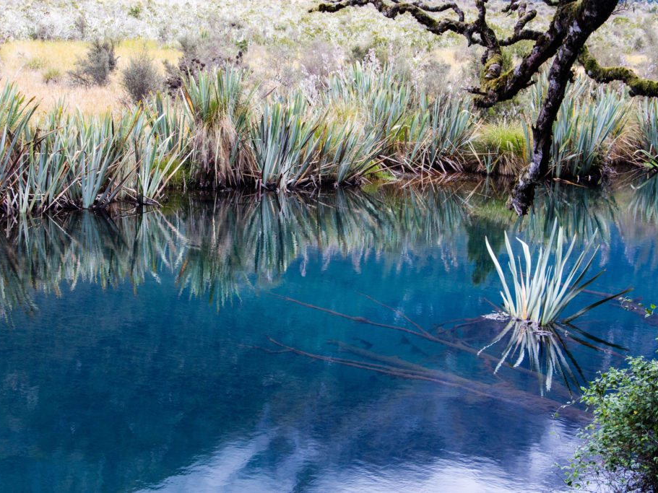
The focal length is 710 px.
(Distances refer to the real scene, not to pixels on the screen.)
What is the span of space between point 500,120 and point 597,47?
7.21 metres

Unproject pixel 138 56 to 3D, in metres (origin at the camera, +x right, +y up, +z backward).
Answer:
(-5.20, 5.18, -19.17)

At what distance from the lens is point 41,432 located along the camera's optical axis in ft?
11.8

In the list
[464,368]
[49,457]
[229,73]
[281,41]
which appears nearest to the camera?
[49,457]

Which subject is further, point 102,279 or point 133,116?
point 133,116

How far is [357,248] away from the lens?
7654 mm

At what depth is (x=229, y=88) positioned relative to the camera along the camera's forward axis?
10.2 metres

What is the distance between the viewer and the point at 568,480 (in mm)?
2967

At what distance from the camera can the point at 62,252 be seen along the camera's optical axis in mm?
6949

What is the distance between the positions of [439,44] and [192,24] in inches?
451

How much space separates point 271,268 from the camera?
684 cm

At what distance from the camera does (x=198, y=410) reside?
12.8ft

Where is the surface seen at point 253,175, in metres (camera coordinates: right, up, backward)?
(-1.14, 1.07, -10.67)

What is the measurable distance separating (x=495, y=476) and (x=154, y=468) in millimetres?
1601

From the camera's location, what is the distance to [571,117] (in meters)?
11.7

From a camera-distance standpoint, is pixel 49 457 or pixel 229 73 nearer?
pixel 49 457

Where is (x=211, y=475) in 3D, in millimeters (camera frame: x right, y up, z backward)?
(-547, -1070, -3291)

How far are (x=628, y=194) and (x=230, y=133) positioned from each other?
20.6 feet

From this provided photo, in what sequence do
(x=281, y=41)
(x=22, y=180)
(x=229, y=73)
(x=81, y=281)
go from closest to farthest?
(x=81, y=281)
(x=22, y=180)
(x=229, y=73)
(x=281, y=41)

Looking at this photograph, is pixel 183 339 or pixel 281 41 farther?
pixel 281 41

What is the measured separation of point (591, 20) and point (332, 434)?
95.5 inches

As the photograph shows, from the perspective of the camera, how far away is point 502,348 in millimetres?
4841

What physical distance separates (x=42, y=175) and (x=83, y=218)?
684 mm
